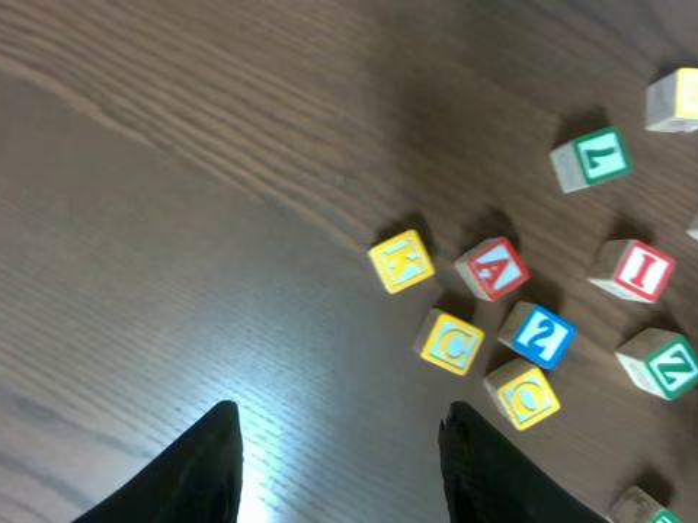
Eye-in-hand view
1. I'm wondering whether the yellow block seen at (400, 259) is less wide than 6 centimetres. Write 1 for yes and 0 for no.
1
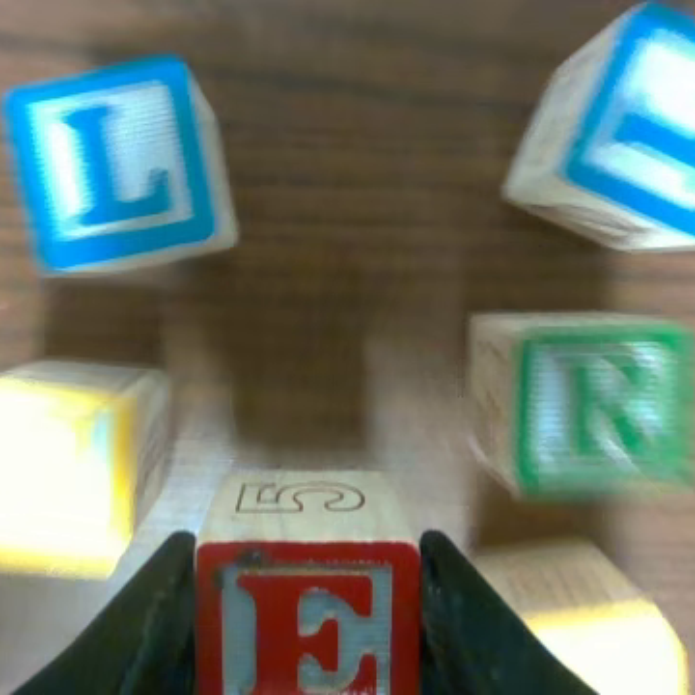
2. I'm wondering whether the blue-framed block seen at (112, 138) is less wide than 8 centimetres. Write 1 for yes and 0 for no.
1
